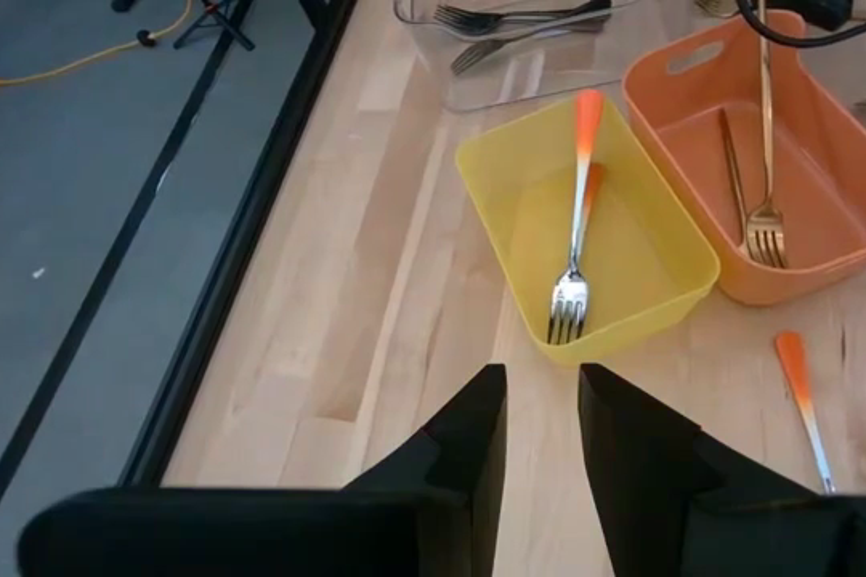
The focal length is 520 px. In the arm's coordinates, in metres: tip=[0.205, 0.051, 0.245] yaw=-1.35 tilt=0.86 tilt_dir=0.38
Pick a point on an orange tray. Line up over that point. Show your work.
Orange tray: pixel (857, 207)
Where the gripper would land: (581, 510)
Error right in the picture ≈ 0.218 m
Error up in the picture ≈ 0.200 m
Picture right, in the arm's axes = (cos(yaw), sin(yaw)) = (cos(-1.35), sin(-1.35)) = (0.219, -0.976)
Picture up, in the arm's axes = (-sin(yaw), cos(yaw)) = (0.976, 0.219)
Move = error right · picture right + error up · picture up = 0.218 · (0.219, -0.976) + 0.200 · (0.976, 0.219) = (0.243, -0.169) m
Target = tip + move = (0.205, 0.051) + (0.243, -0.169) = (0.448, -0.118) m
Distance to move = √(0.243² + (-0.169)²) = 0.296 m
Lined up to begin with (within 0.02 m)? 0.296 ≥ 0.02, so no
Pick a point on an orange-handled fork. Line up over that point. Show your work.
Orange-handled fork: pixel (568, 318)
Where the gripper would land: (581, 510)
Error right in the picture ≈ 0.001 m
Error up in the picture ≈ 0.126 m
Picture right, in the arm's axes = (cos(yaw), sin(yaw)) = (cos(-1.35), sin(-1.35)) = (0.219, -0.976)
Picture up, in the arm's axes = (-sin(yaw), cos(yaw)) = (0.976, 0.219)
Move = error right · picture right + error up · picture up = 0.001 · (0.219, -0.976) + 0.126 · (0.976, 0.219) = (0.123, 0.027) m
Target = tip + move = (0.205, 0.051) + (0.123, 0.027) = (0.328, 0.078) m
Distance to move = √(0.123² + 0.027²) = 0.126 m
Lined up to begin with (within 0.02 m)? 0.126 ≥ 0.02, so no
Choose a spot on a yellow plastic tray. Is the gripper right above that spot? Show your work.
Yellow plastic tray: pixel (650, 263)
Where the gripper would land: (581, 510)
Error right in the picture ≈ 0.066 m
Error up in the picture ≈ 0.174 m
Picture right, in the arm's axes = (cos(yaw), sin(yaw)) = (cos(-1.35), sin(-1.35)) = (0.219, -0.976)
Picture up, in the arm's axes = (-sin(yaw), cos(yaw)) = (0.976, 0.219)
Move = error right · picture right + error up · picture up = 0.066 · (0.219, -0.976) + 0.174 · (0.976, 0.219) = (0.184, -0.026) m
Target = tip + move = (0.205, 0.051) + (0.184, -0.026) = (0.389, 0.025) m
Distance to move = √(0.184² + (-0.026)²) = 0.186 m
Lined up (within 0.02 m)? 0.186 ≥ 0.02, so no
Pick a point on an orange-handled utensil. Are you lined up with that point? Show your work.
Orange-handled utensil: pixel (788, 338)
Where the gripper would land: (581, 510)
Error right in the picture ≈ 0.149 m
Error up in the picture ≈ 0.105 m
Picture right, in the arm's axes = (cos(yaw), sin(yaw)) = (cos(-1.35), sin(-1.35)) = (0.219, -0.976)
Picture up, in the arm's axes = (-sin(yaw), cos(yaw)) = (0.976, 0.219)
Move = error right · picture right + error up · picture up = 0.149 · (0.219, -0.976) + 0.105 · (0.976, 0.219) = (0.135, -0.122) m
Target = tip + move = (0.205, 0.051) + (0.135, -0.122) = (0.340, -0.071) m
Distance to move = √(0.135² + (-0.122)²) = 0.182 m
Lined up (within 0.02 m)? 0.182 ≥ 0.02, so no
